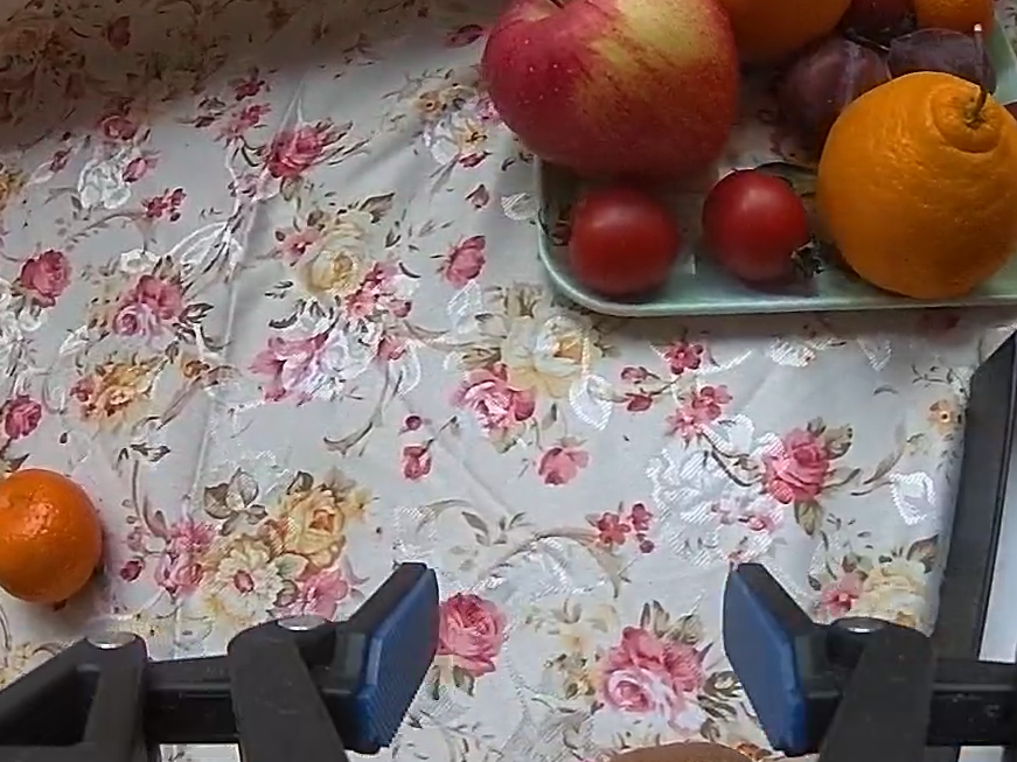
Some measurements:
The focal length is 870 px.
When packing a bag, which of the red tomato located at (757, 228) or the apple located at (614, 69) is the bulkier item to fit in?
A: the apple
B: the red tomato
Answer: A
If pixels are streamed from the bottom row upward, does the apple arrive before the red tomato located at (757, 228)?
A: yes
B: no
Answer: B
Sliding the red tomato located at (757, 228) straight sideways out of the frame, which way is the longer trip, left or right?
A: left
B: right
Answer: A
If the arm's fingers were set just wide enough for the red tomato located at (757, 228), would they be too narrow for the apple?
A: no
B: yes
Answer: B
